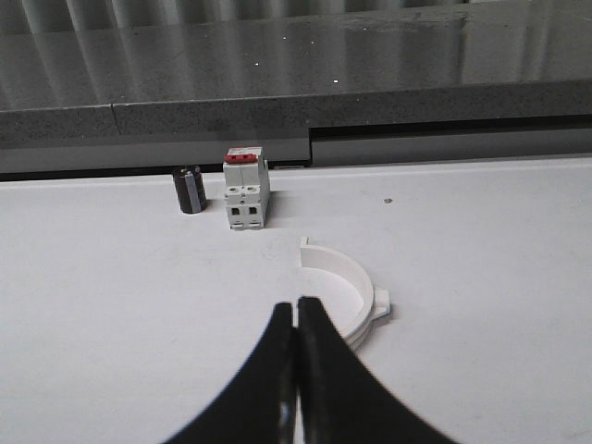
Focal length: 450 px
Query: If the gripper closed right now aiming at the white breaker, on which side of the gripper, from the camera's view, would the white breaker be left behind, left or right?
Result: left
Query: Sweeping right in the camera image, does the gripper travel toward or away from the white breaker?
Result: away from
